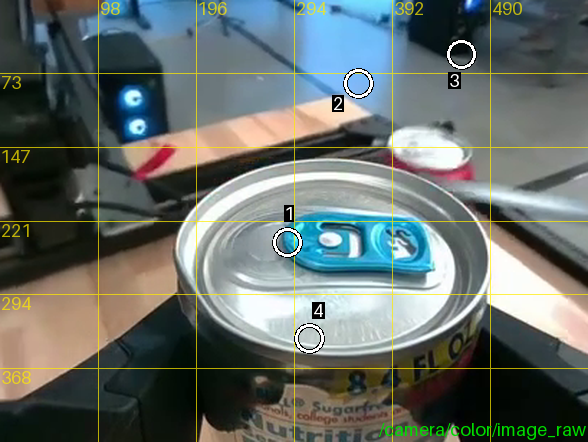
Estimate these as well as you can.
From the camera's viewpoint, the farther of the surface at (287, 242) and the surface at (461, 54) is the surface at (461, 54).
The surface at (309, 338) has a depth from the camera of 3 inches.
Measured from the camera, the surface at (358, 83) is 110 inches away.
